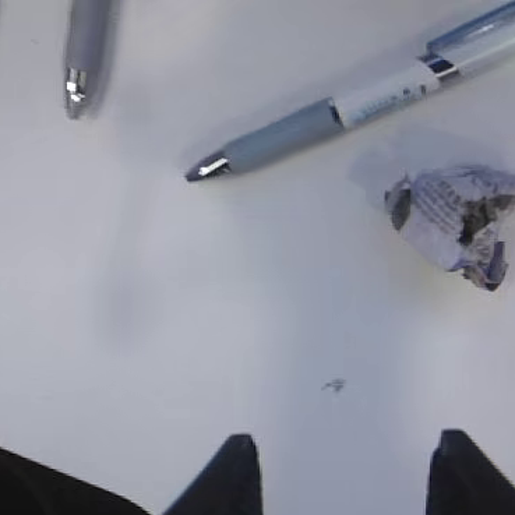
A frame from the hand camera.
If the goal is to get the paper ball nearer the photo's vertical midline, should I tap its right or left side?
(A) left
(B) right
(B) right
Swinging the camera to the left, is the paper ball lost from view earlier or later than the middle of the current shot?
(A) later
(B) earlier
(B) earlier
